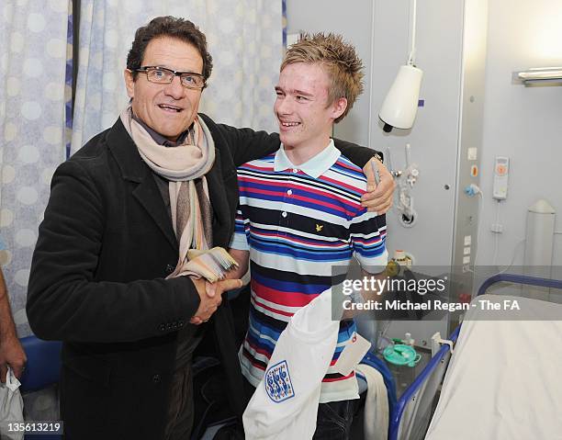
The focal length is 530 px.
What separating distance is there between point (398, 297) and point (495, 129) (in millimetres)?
1159

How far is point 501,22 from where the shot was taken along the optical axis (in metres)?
3.09

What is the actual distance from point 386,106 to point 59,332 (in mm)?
2076

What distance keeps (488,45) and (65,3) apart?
2327mm

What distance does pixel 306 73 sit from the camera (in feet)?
5.26

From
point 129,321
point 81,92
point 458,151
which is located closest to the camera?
point 129,321

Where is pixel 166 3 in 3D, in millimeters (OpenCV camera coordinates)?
(-533, -1010, 2482)

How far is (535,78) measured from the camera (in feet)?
9.28

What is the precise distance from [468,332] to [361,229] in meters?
1.01

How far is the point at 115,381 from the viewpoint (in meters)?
1.39

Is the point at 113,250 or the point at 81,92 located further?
the point at 81,92

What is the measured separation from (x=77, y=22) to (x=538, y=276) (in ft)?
9.14

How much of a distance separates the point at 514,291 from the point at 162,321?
265 cm

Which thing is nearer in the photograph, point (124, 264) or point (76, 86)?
point (124, 264)

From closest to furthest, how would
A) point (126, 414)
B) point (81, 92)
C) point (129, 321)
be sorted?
point (129, 321)
point (126, 414)
point (81, 92)

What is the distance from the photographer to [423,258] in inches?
120

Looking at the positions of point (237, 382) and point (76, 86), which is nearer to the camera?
point (237, 382)

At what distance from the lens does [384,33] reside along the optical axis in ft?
9.91

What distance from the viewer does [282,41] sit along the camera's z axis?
3164mm

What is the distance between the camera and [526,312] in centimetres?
251

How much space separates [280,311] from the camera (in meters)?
1.59

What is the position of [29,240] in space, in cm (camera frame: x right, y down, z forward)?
(-99, 8, 210)

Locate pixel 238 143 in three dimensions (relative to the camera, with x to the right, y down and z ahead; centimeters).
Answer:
(-14, -25, 175)
